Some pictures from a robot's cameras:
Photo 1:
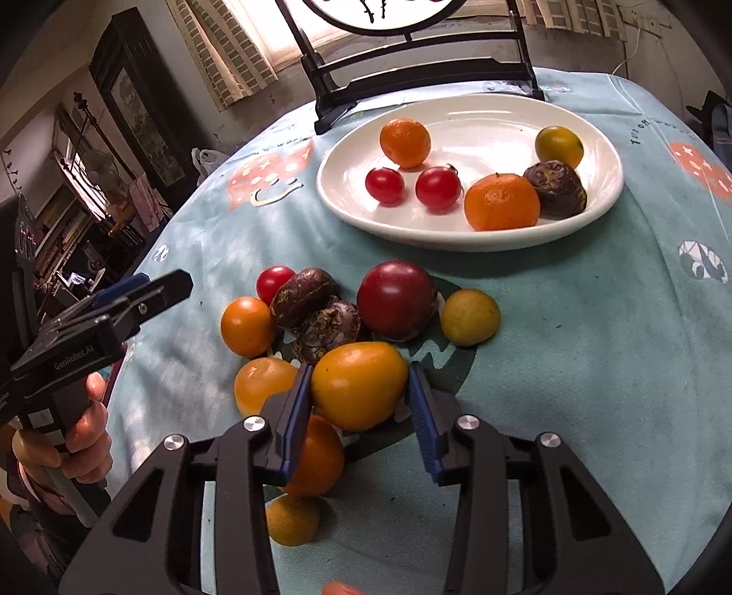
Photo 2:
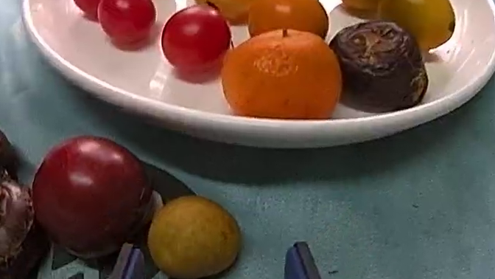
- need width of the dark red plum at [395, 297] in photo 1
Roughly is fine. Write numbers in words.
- Four centimetres
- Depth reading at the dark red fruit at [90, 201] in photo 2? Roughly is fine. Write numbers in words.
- Thirteen centimetres
